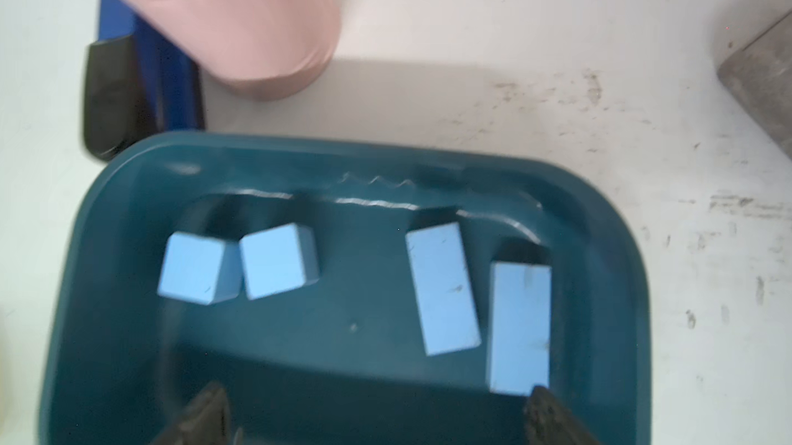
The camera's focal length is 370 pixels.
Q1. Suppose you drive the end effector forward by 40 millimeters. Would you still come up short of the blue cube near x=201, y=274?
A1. yes

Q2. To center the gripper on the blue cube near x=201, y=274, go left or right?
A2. Compared with the jaws, the blue cube near x=201, y=274 is off to the left.

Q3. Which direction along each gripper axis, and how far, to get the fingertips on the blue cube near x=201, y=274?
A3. The TCP reaches the blue cube near x=201, y=274 after a tool-frame translation of 93 millimeters to the left, 33 millimeters down and 93 millimeters forward.

